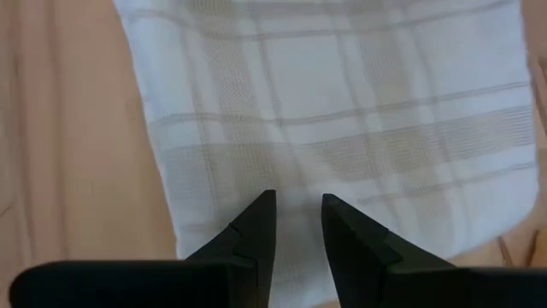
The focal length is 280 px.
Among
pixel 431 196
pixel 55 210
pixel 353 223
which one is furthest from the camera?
pixel 431 196

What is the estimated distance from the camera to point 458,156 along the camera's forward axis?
14.7cm

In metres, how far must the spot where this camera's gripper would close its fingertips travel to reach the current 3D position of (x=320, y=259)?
0.03

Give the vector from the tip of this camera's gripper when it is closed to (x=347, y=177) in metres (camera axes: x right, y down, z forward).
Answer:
(0.025, -0.008, 0.025)

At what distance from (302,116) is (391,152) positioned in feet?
0.16

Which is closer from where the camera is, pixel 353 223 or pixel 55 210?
pixel 353 223

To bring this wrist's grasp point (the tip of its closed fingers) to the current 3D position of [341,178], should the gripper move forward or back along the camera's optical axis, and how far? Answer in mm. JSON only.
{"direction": "forward", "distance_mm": 24}

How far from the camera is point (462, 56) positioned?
15.5 centimetres

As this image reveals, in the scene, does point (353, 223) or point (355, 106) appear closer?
point (353, 223)

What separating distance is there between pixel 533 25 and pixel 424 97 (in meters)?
0.15

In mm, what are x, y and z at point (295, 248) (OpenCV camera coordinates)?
(9, 41, 121)

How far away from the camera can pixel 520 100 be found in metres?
0.16

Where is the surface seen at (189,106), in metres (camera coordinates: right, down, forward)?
(-0.036, -0.021, 0.119)

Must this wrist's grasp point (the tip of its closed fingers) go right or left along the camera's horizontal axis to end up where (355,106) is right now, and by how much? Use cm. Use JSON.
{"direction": "right", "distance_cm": 3.1}

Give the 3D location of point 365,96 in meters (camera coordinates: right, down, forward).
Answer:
(0.047, -0.030, 0.142)

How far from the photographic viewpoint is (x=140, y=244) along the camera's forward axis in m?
0.12

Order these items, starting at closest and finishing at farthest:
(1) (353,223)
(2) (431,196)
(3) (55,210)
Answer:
1. (1) (353,223)
2. (3) (55,210)
3. (2) (431,196)

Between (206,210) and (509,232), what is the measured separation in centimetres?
18.9

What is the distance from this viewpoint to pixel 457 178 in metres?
0.14

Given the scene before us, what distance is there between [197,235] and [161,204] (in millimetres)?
23

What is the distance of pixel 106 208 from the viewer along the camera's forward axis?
11.7 cm

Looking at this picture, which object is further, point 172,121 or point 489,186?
point 489,186

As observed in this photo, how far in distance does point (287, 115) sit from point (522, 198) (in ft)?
0.47

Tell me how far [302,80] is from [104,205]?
105 mm

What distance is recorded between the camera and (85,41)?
0.12 meters

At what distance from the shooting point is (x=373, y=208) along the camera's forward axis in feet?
0.44

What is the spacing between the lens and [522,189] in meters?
0.15
